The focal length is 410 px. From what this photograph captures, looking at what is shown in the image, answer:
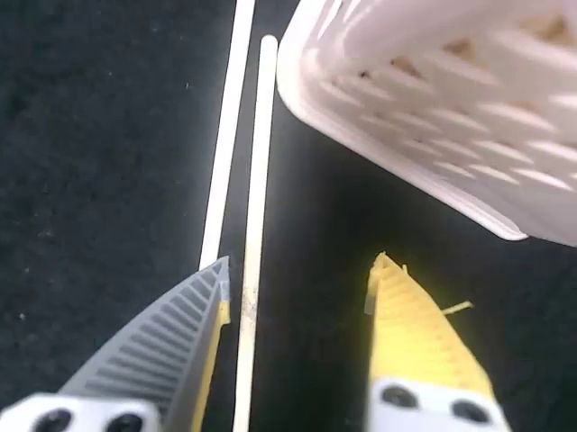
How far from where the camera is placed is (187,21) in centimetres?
13.5

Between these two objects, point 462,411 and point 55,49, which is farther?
point 55,49

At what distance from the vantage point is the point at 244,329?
0.537ft

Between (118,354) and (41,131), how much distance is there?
3.25 inches

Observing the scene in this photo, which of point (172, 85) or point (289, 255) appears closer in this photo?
point (172, 85)

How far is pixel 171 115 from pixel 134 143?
0.051 feet

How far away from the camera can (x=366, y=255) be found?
6.87 inches

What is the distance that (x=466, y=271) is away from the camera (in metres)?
0.191

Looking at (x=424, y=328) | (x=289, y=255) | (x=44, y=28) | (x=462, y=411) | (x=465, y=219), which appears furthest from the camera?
(x=465, y=219)

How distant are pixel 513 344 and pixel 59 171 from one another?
0.715 feet

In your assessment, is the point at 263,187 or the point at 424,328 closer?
the point at 424,328

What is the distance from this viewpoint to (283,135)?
15.4 centimetres

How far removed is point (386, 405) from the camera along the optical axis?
0.075 m

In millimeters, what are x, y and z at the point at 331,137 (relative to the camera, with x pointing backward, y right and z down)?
(-160, 17, -31)

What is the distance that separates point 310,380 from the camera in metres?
0.177

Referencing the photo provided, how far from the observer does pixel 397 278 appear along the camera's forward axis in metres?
0.123

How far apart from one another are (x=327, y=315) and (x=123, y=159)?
0.334 feet

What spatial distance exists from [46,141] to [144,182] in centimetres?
3.2

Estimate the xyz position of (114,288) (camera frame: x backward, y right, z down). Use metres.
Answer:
(-0.143, -0.061, 0.025)

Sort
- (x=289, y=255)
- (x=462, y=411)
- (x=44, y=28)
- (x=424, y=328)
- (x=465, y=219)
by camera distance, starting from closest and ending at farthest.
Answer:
(x=462, y=411) → (x=424, y=328) → (x=44, y=28) → (x=289, y=255) → (x=465, y=219)

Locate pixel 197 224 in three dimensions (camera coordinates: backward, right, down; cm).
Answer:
(-14.8, -3.3, 0.3)

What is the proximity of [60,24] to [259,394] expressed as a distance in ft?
0.502

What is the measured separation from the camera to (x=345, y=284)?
17.4cm
